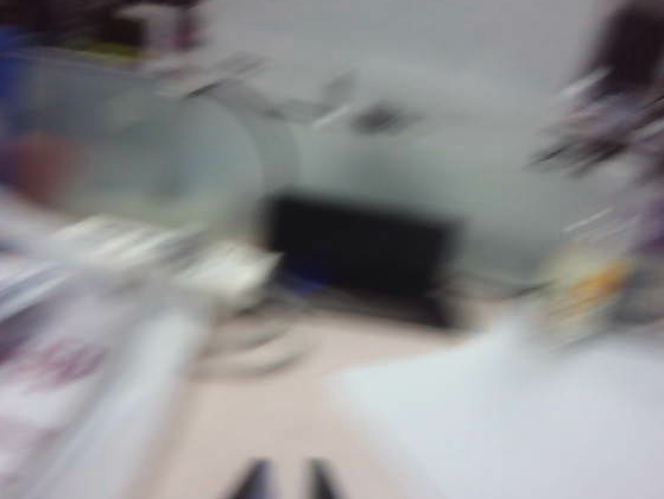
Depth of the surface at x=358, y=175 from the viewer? approximately 0.643m
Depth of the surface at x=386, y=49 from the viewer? approximately 0.756m
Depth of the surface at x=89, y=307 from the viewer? approximately 0.395m
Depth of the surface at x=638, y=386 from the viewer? approximately 0.529m
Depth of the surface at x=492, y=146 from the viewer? approximately 0.770m
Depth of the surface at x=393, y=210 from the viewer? approximately 0.616m
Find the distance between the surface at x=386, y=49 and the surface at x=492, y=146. approximately 0.203m
